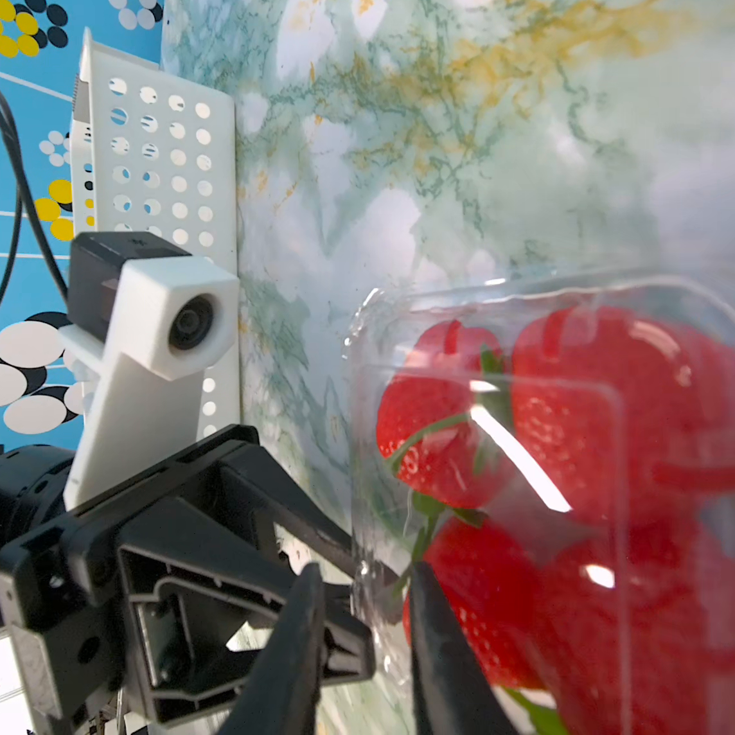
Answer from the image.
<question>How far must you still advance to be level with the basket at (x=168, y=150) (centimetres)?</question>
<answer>21.5 centimetres.</answer>
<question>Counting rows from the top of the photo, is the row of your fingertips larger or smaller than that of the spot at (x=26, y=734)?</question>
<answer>Smaller.</answer>
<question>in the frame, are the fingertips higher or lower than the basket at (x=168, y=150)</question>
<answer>Lower.</answer>
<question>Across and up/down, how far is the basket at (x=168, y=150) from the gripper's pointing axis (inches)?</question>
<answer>Left: 4.5 inches, up: 2.7 inches.</answer>
